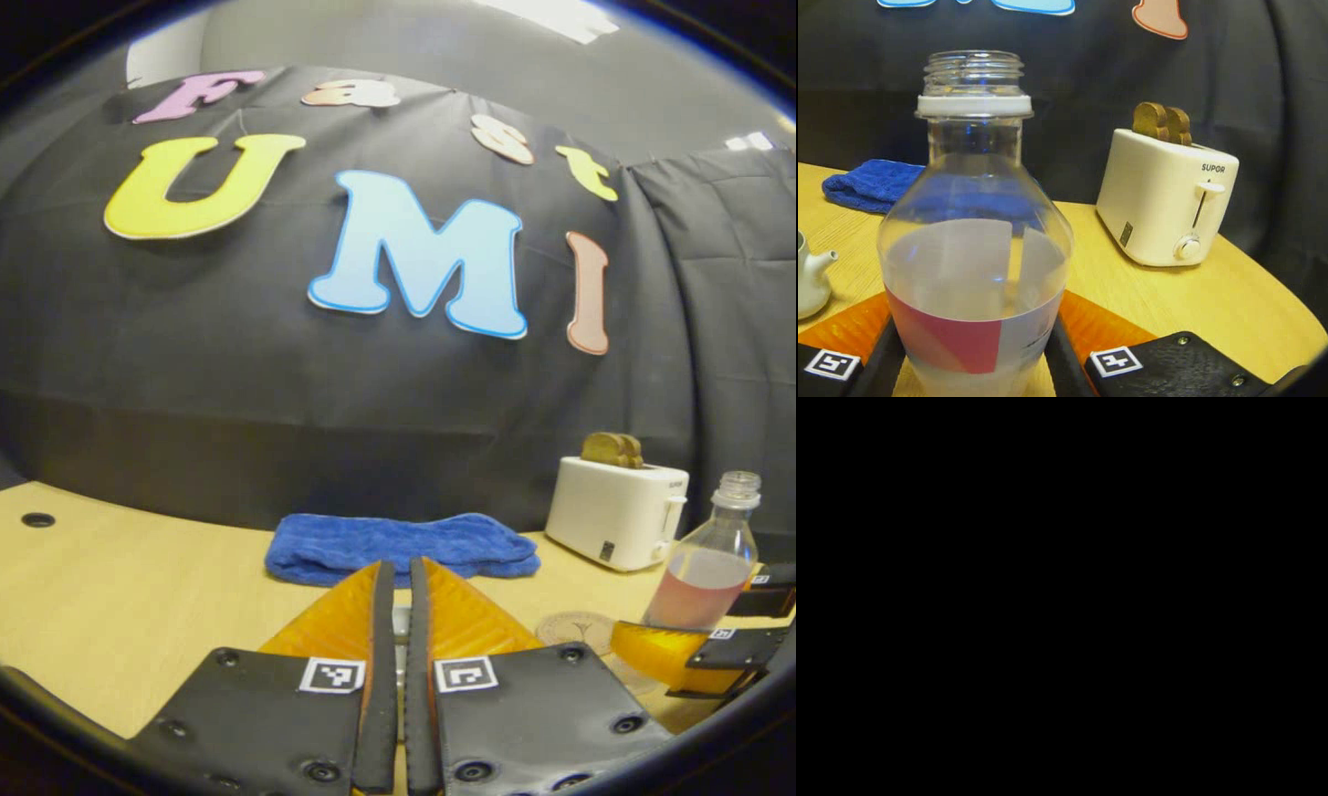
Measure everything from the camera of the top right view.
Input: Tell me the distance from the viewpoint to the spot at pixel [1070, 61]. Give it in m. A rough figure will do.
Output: About 0.42 metres
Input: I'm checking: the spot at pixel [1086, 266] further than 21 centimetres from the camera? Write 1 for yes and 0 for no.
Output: 1
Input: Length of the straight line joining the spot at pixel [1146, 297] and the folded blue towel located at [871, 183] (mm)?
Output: About 381 millimetres
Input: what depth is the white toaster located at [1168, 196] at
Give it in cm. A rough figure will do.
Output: About 30 centimetres
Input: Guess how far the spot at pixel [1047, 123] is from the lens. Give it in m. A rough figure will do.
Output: About 0.45 metres
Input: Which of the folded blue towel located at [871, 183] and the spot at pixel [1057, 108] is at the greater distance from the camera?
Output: The spot at pixel [1057, 108]
